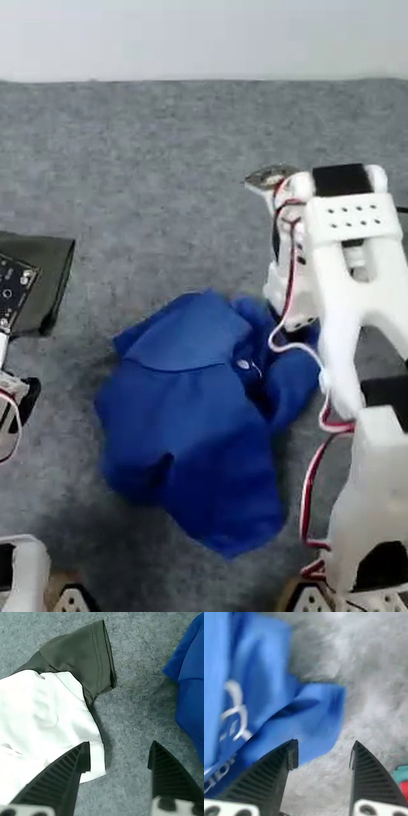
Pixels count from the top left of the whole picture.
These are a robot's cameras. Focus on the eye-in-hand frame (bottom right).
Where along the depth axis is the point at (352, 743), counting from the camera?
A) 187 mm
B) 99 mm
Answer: A
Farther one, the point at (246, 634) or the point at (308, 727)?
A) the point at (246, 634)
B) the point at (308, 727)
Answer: B
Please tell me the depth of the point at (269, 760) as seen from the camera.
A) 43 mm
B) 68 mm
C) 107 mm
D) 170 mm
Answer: C
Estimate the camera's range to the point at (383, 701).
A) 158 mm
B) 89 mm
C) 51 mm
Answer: A
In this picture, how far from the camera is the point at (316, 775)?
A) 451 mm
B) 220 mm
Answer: B
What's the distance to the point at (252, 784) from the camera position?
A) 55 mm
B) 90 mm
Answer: B
